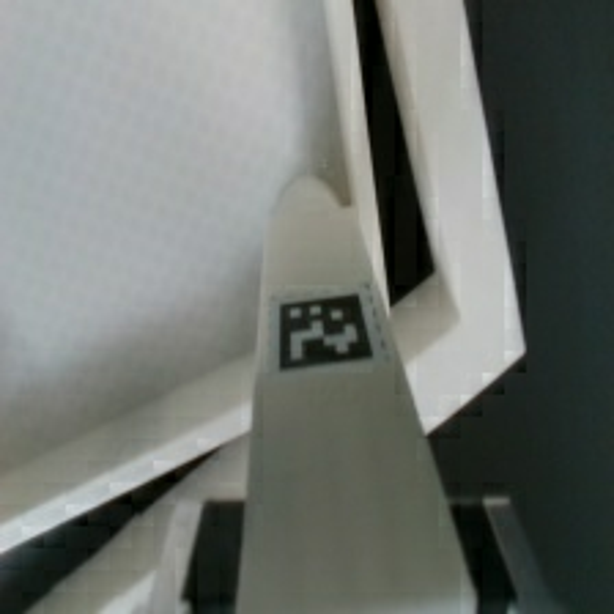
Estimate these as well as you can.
Prompt: Depth of pixel (456,124) from the viewer? A rough figure will do.
Response: 146 mm

Prompt: Estimate the camera's range to pixel (576,385). A rough figure will do.
Response: 204 mm

Prompt: depth of pixel (445,283)
A rough figure will do.
Response: 161 mm

Prompt: Guess how far pixel (250,45) is from the lens. A rough figure will do.
Response: 160 mm

Prompt: Give me the depth of pixel (461,234). A rough figure will do.
Response: 155 mm

Prompt: how far away is pixel (61,171) from the camera in this shot
A rough figure will do.
Response: 165 mm

